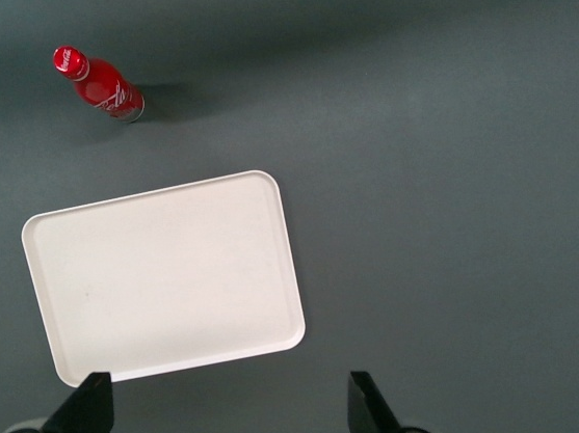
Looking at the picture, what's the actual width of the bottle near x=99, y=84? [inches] The bottle near x=99, y=84 is approximately 2.0 in in width.
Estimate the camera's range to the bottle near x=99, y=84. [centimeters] The distance between the lens and the bottle near x=99, y=84 is 43.8 cm.
